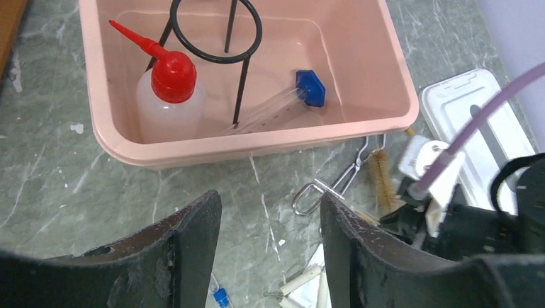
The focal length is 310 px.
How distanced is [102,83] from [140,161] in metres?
0.059

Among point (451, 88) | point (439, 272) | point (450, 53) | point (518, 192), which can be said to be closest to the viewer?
point (439, 272)

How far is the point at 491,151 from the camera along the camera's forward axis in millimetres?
524

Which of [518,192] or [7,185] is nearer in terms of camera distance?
[518,192]

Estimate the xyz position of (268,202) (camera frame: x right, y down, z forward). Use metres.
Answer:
(-0.005, 0.061, 0.378)

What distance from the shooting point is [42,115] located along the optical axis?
0.323 meters

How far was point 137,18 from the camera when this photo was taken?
0.353 metres

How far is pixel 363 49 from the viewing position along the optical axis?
0.353 m

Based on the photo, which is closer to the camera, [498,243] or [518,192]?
[518,192]

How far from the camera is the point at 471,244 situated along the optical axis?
0.247 metres

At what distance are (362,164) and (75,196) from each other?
0.355m

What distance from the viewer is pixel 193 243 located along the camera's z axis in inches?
4.03

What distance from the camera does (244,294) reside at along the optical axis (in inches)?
13.38

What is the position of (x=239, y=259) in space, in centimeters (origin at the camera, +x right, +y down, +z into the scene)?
(-3.7, 12.1, 34.8)

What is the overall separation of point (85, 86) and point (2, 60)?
0.070 m

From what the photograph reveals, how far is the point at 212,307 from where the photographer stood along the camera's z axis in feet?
1.067

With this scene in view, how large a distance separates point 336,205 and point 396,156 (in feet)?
1.268
